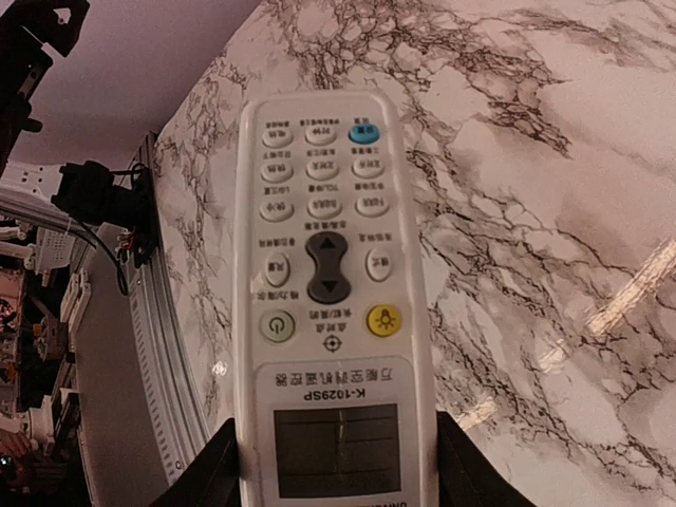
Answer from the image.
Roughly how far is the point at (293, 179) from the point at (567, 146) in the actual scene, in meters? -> 0.182 meters
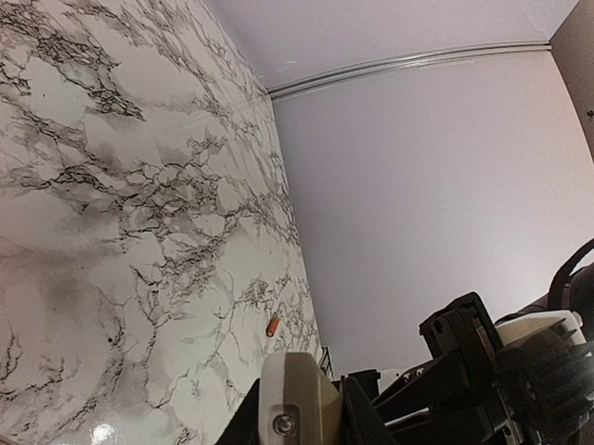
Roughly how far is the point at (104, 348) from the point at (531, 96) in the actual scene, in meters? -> 1.089 meters
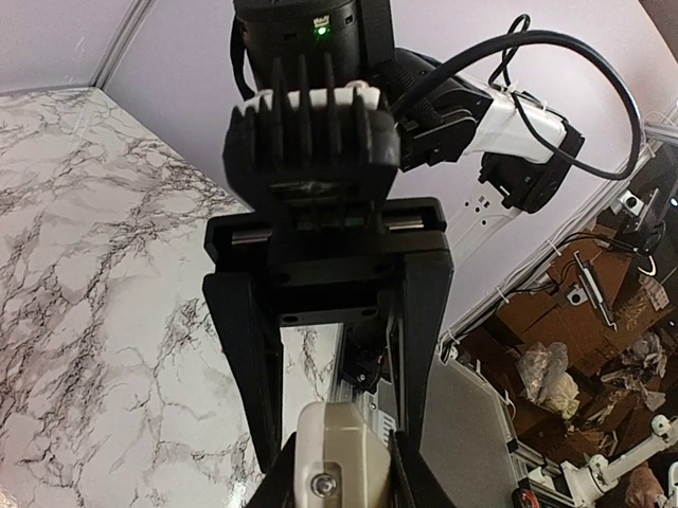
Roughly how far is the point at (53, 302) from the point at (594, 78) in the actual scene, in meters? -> 0.935 meters
